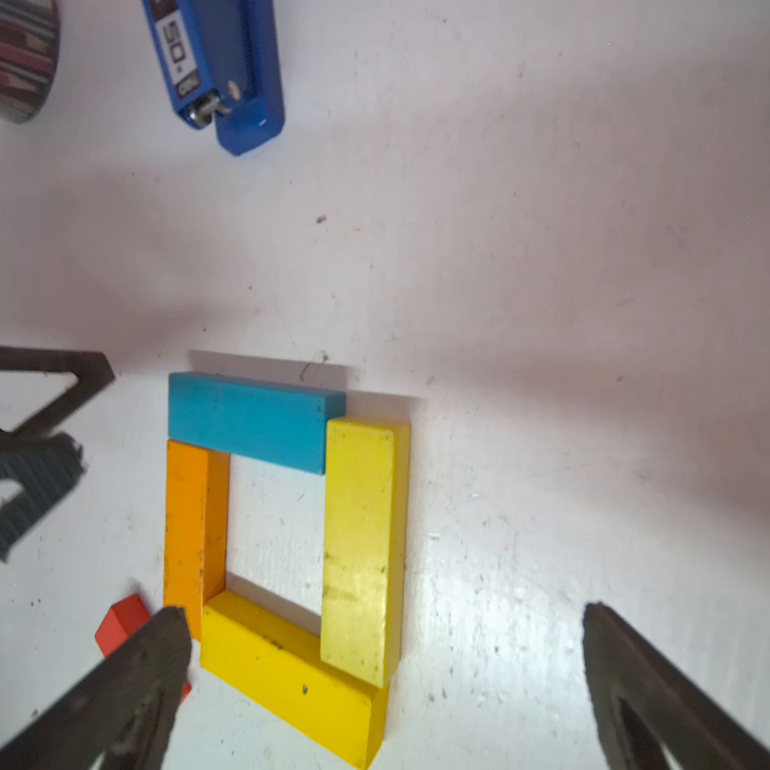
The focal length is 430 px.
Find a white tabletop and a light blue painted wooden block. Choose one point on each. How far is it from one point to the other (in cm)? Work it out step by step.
White tabletop: at (661, 299), depth ≈ 12.8 cm
Light blue painted wooden block: at (253, 425), depth ≈ 18.3 cm
Difference across the image ≈ 14.4 cm
Depth difference = 18.3 - 12.8 = 5.5 cm
Straight-line distance = sqrt(difference across the image^2 + depth difference^2) = sqrt(14.4^2 + 5.5^2) = 15.4 cm
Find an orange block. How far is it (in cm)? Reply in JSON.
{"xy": [192, 527], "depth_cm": 20.5}
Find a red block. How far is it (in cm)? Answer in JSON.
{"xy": [122, 620], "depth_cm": 23.6}
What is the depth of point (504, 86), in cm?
14.5
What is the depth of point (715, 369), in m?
0.123
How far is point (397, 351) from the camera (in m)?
0.168
